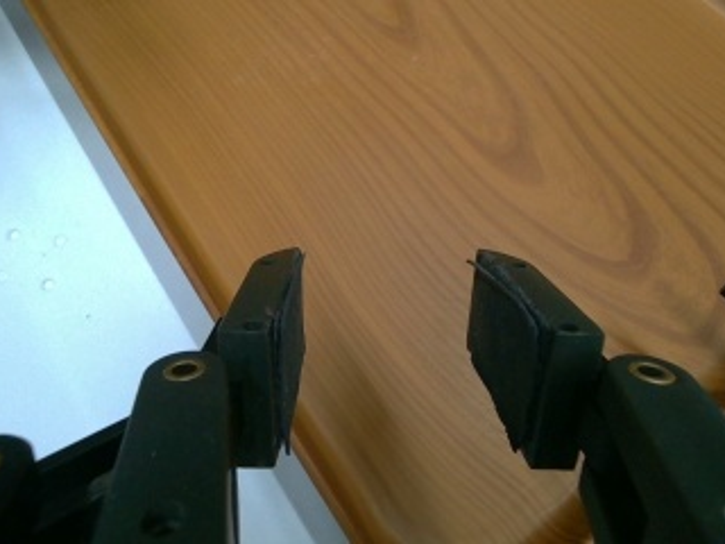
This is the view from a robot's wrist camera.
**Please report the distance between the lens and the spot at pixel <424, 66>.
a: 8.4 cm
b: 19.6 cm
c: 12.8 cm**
b

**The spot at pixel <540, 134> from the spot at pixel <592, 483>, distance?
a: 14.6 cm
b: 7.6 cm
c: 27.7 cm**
a

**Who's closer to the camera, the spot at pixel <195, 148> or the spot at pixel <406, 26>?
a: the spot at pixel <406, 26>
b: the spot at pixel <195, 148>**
b

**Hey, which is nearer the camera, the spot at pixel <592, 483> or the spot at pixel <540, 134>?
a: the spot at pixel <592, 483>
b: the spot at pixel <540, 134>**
a

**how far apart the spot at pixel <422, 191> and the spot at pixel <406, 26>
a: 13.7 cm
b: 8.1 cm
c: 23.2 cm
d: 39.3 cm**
b

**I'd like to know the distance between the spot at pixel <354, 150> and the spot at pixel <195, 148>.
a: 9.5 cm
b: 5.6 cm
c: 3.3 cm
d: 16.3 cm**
b

